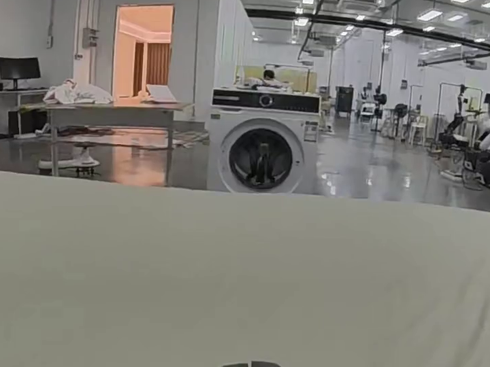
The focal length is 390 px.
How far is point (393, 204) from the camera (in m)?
1.03
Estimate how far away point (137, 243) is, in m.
0.66
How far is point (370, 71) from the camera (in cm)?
763.6
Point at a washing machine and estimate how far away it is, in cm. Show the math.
Position in the image: (260, 131)
Edges: (209, 140), (317, 142)
Apparent size = √((317 - 209)² + (142 - 140)²) = 108 px
Actual size ≈ 58.3 cm
Depth = focal length × actual size / apparent size = 390 × 58.3 / 108 = 210.5 cm
